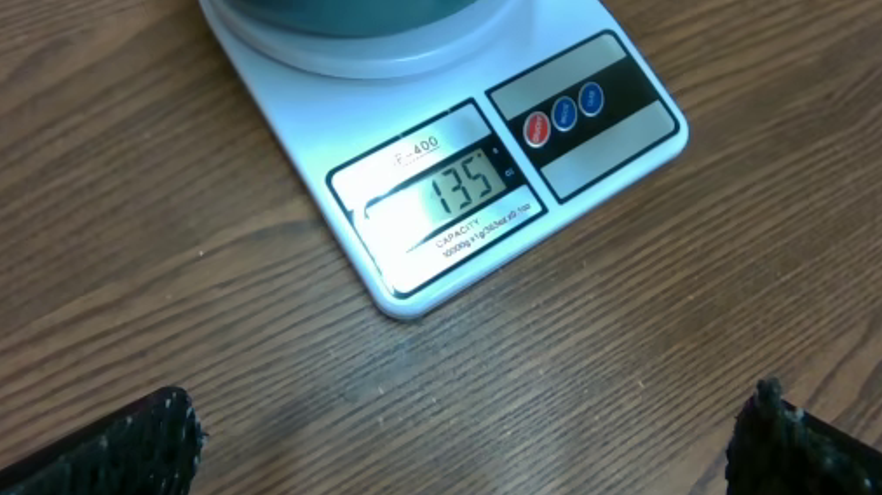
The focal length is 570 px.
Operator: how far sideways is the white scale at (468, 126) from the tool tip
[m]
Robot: Left: 0.003 metres.
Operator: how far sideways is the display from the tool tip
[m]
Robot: Left: 0.010 metres.
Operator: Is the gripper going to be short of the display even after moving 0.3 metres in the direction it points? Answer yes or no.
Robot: No.
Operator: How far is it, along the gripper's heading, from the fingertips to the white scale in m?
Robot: 0.149 metres.
